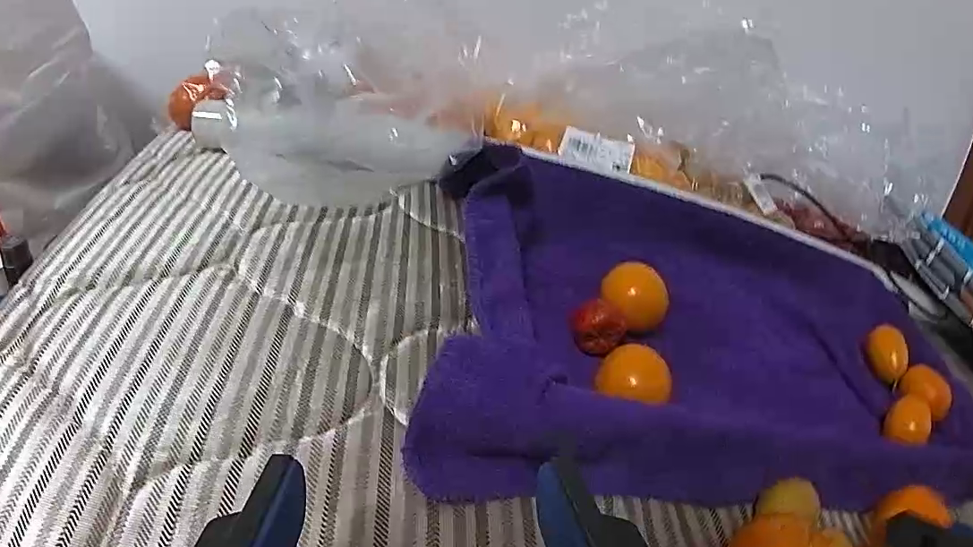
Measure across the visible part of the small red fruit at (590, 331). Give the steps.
Physical size ≈ 2.3 cm
Endpoints: (576, 343), (618, 310)
Size in pixels = √((618 - 576)² + (343 - 310)²) = 53 px
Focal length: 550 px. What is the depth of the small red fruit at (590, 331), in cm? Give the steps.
Distance = focal length · physical size / size in pixels = 550 · 2.3 / 53 = 23.9 cm
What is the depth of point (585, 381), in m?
0.219
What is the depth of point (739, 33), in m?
0.413
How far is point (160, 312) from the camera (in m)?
0.214
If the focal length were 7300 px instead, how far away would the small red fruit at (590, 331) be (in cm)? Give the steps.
Distance = focal length · physical size / size in pixels = 7300 · 2.3 / 53 = 316.8 cm
